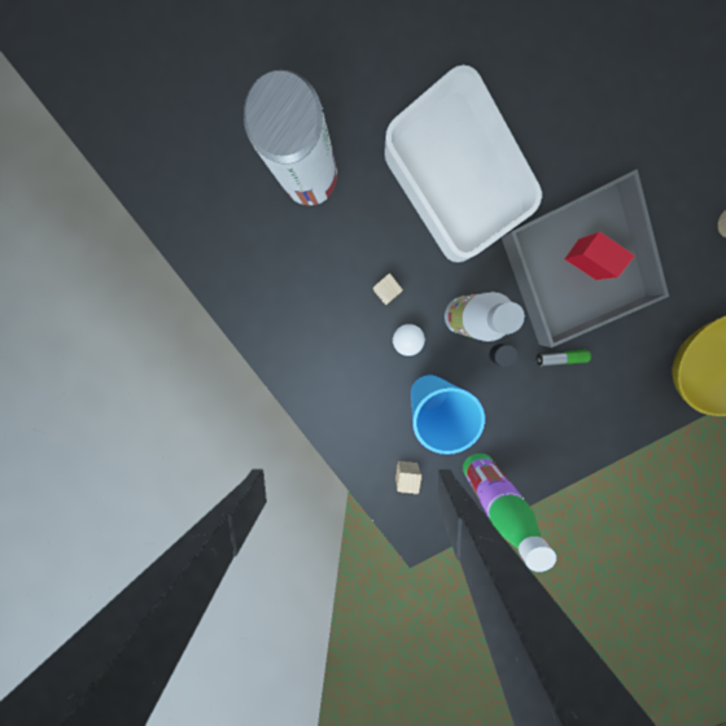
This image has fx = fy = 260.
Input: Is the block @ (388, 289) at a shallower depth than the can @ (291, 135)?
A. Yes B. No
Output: B
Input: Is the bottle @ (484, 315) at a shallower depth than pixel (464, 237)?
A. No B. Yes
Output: B
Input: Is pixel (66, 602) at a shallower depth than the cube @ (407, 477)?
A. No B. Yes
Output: B
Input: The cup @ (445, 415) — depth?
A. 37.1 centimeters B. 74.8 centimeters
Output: A
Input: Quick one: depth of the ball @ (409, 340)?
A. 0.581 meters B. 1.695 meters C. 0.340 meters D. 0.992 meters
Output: C
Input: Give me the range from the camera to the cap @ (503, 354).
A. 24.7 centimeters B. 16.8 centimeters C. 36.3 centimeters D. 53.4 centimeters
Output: C
